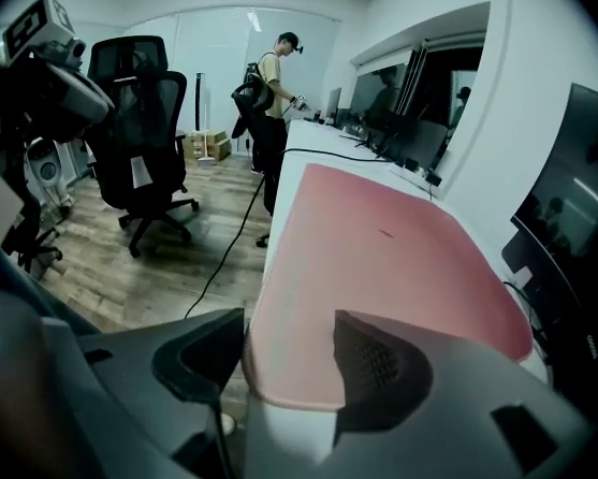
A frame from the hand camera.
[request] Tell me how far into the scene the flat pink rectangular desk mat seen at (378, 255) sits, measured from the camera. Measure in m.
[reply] 0.166m, roughly.
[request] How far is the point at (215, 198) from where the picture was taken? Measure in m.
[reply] The depth is 1.412m.
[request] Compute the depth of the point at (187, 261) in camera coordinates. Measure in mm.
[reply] Somewhere near 889mm.
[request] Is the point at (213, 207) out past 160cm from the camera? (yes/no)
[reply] No.
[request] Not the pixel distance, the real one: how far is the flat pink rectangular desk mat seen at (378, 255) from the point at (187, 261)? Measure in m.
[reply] That's roughly 1.075m.
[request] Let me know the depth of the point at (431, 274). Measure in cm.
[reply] I'd estimate 16.3cm.
